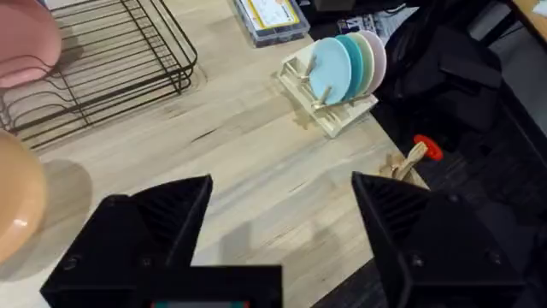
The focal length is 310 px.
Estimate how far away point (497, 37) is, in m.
1.742
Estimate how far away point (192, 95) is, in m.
0.615
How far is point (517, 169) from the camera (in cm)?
180.5
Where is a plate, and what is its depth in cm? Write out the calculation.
Position in the image: (331, 72)
Edges: (330, 38), (330, 103)
Size in pixels = 103 − 38 = 65 px
True size ≈ 11.2 cm
Distance = focal length × true size / size in pixels = 310 × 11.2 / 65 = 53.4 cm
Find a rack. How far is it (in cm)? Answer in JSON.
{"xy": [126, 63], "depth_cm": 61.3}
